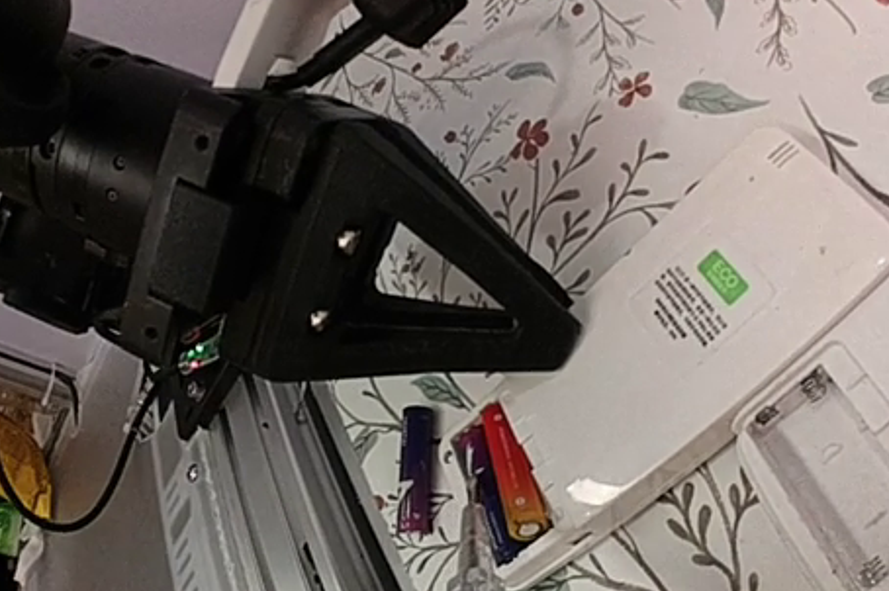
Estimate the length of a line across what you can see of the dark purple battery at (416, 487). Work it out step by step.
True span: about 4.2 cm
Edge pixels: (415, 533), (418, 408)
Span in the image = sqrt((418 - 415)^2 + (533 - 408)^2) = 125 px
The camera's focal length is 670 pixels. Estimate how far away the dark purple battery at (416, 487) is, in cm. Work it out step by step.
Distance from the camera = focal length * true span / span in the image = 670 * 4.2 / 125 = 22.5 cm
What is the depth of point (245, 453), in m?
0.316
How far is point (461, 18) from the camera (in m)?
0.317
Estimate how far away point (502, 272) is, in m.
0.161
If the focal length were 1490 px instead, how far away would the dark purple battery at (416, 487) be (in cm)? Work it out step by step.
Distance from the camera = focal length * true span / span in the image = 1490 * 4.2 / 125 = 50.1 cm
